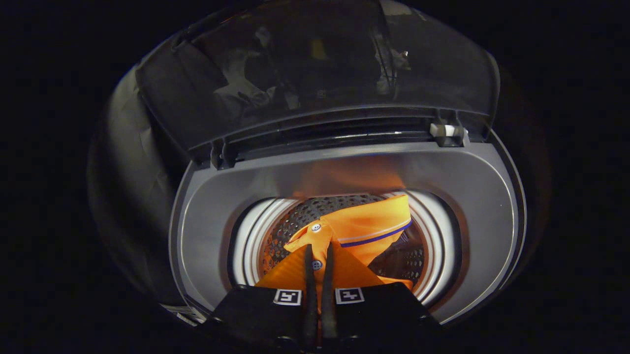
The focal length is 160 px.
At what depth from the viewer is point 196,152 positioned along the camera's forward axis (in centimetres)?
15.6

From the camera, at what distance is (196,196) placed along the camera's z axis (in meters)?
0.143

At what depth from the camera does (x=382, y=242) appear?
134mm

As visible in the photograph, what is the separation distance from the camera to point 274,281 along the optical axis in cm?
7.8

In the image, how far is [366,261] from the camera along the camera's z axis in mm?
127
